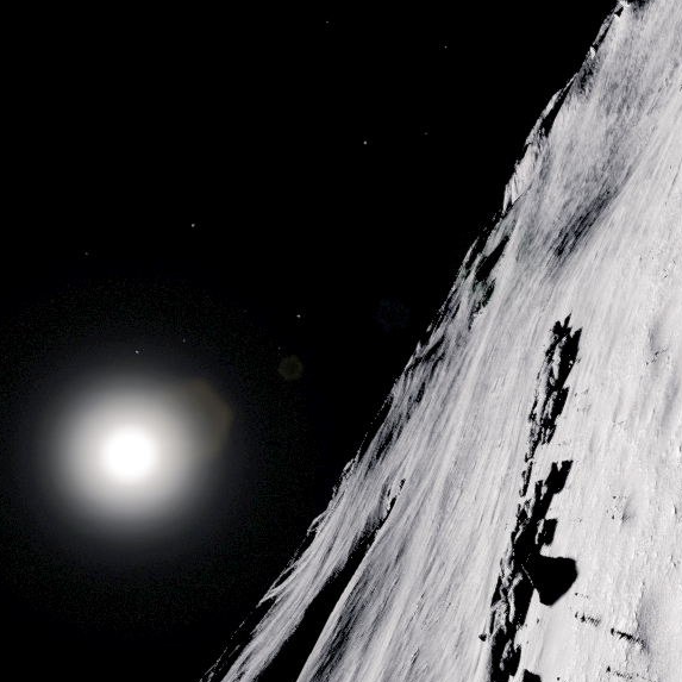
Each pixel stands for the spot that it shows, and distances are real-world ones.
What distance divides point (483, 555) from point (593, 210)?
36.1 meters

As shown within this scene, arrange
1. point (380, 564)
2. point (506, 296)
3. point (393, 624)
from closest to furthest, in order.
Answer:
point (393, 624) → point (380, 564) → point (506, 296)

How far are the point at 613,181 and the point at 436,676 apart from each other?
45463 millimetres

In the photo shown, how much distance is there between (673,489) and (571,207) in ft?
224

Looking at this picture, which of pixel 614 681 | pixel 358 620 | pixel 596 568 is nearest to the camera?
pixel 614 681

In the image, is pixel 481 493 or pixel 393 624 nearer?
pixel 481 493

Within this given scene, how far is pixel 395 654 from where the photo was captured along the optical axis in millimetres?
27186

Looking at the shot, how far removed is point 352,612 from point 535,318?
50773 mm

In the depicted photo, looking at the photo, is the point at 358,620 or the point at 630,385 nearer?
the point at 630,385

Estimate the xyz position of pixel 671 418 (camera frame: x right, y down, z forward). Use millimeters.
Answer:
(3346, 785, 3887)

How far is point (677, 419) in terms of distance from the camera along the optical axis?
3743 mm

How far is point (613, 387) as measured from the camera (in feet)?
21.6

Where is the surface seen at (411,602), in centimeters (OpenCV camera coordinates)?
(590, 2181, 3151)

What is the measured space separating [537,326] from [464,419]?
22396mm

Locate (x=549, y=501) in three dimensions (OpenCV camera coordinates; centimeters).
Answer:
(461, 356, 844)

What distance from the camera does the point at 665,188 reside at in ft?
29.7

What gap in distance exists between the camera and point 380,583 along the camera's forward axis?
52906mm

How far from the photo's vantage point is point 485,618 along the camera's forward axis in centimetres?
1647

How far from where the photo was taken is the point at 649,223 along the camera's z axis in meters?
9.14

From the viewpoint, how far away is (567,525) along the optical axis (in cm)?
640

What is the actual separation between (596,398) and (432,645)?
71.5 ft

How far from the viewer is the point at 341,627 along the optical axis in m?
56.7

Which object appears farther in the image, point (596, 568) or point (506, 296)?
point (506, 296)
